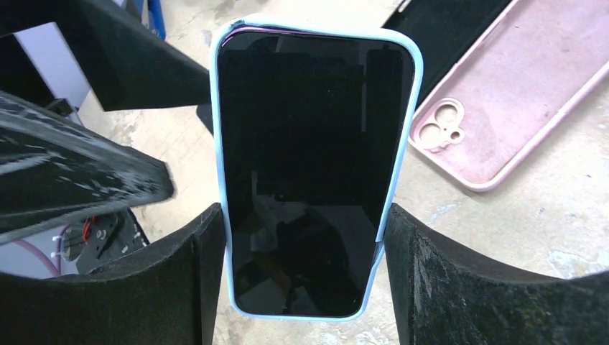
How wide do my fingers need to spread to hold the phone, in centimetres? The true width of the phone is 7.3 cm.
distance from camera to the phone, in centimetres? The phone has a depth from the camera of 12.5 cm.
